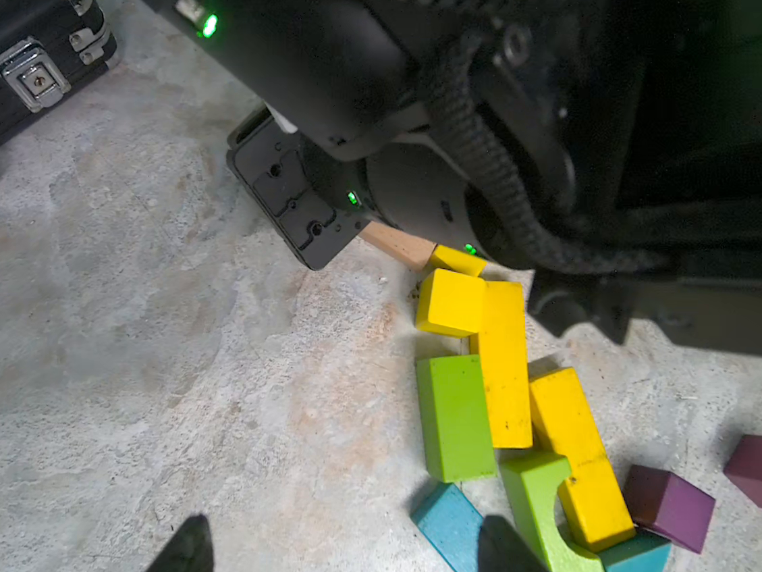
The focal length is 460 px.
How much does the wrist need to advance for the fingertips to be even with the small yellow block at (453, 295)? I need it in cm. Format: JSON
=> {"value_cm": 16.1}
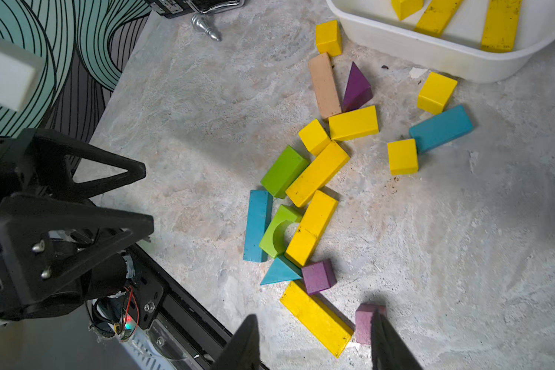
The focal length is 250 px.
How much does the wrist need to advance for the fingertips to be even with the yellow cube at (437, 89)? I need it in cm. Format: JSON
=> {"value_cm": 23.1}
